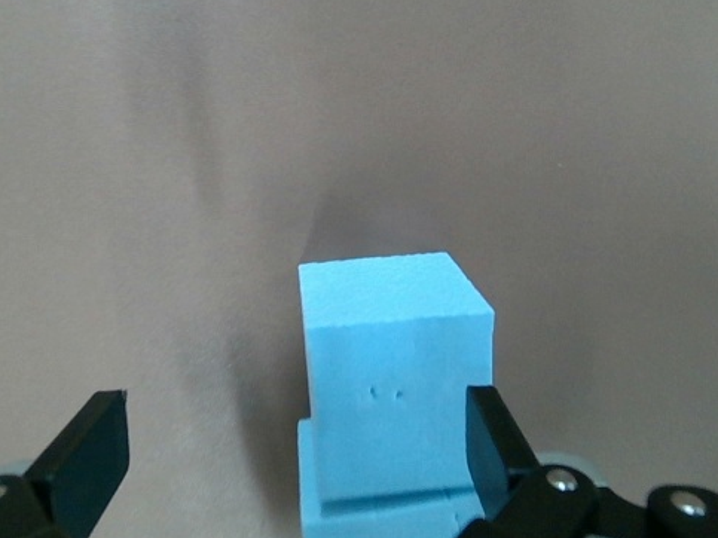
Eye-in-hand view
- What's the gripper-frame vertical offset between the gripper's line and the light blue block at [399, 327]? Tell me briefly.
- 19 mm up.
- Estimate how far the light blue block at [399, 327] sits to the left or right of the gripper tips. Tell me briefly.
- 29 mm right, more or less.
